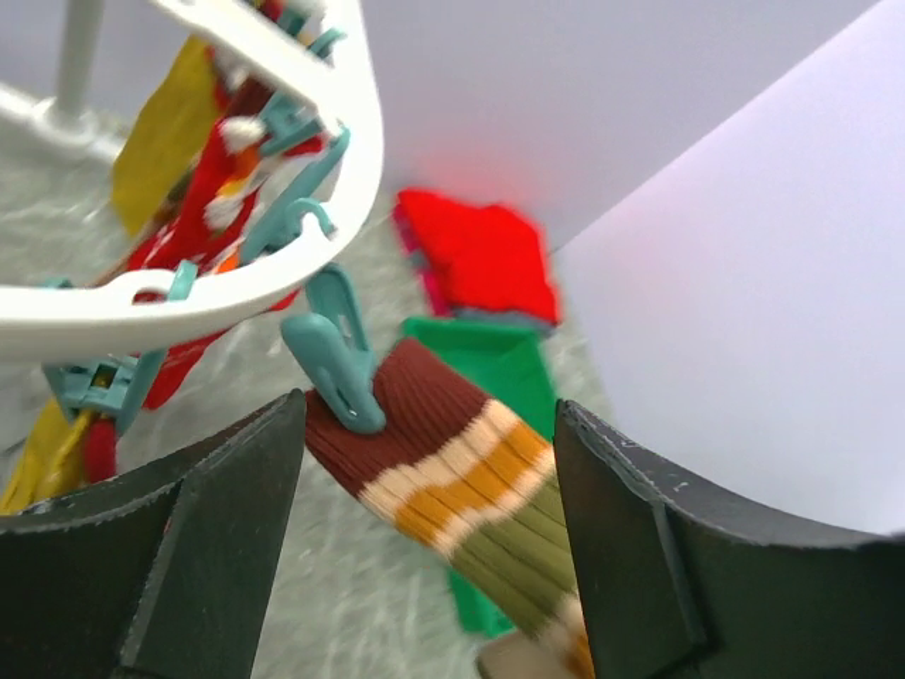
The camera's distance to the striped sock @ [467, 495] comes out to 17.7 cm.
To grasp the striped sock @ [467, 495], the jaws have to slide right.
Centering the tool tip on the teal clip @ [337, 361] calls for a sideways translation of 2.7 cm left.
